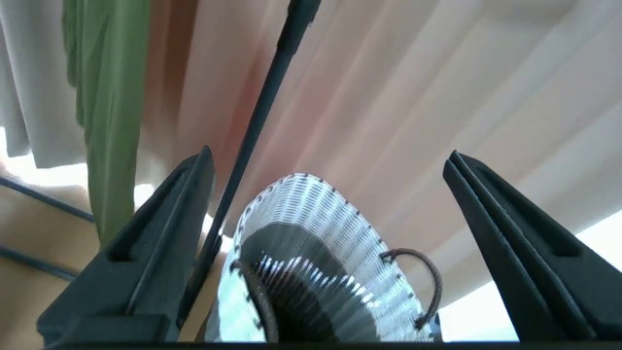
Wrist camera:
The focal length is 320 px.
depth of the spot at pixel 339,221: 71.2 cm
the spot at pixel 486,156 depth estimate: 71.1 cm
the spot at pixel 44,298 → the spot at pixel 319,323 length: 61.0 cm
